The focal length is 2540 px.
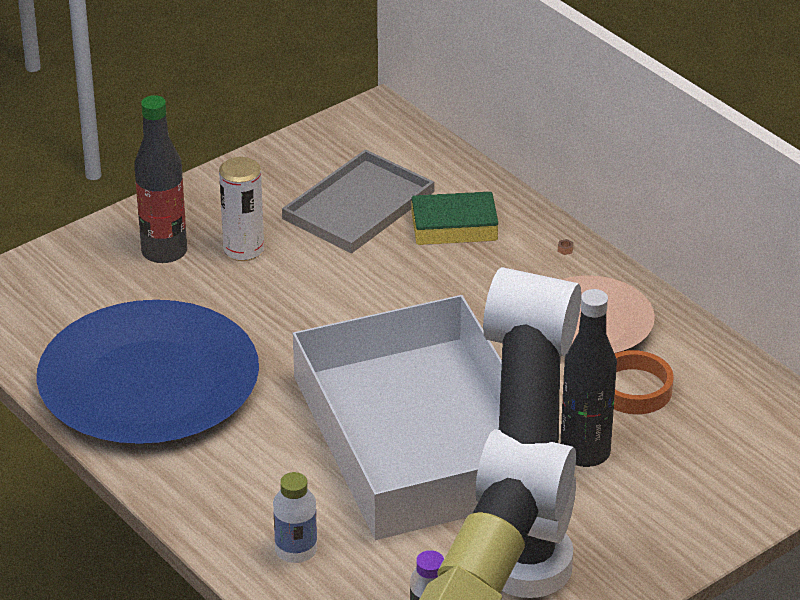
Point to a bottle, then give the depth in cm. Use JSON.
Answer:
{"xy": [589, 385], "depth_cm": 290.0}

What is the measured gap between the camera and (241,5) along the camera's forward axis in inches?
197.53

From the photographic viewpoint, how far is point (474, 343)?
3.102 metres

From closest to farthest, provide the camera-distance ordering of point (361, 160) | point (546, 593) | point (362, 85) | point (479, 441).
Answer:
point (546, 593) < point (479, 441) < point (361, 160) < point (362, 85)

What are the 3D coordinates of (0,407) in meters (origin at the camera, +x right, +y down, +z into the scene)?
(-0.642, 0.173, 4.077)

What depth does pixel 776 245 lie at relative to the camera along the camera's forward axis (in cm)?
304.1

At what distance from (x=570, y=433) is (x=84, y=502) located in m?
1.178

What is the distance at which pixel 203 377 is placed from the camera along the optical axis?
3099mm

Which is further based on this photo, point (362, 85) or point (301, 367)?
point (362, 85)

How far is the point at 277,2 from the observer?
5.026 metres

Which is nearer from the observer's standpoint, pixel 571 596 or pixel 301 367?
pixel 571 596

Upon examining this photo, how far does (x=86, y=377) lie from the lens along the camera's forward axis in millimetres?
3099

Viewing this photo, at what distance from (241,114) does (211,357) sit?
1651 millimetres

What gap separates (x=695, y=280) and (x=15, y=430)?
1.310 meters

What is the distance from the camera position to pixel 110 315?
3168mm

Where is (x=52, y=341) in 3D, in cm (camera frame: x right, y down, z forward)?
(-42.8, 5.1, 312.2)

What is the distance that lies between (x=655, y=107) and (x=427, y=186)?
0.391 metres

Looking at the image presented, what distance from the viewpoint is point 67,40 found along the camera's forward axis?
4919 mm
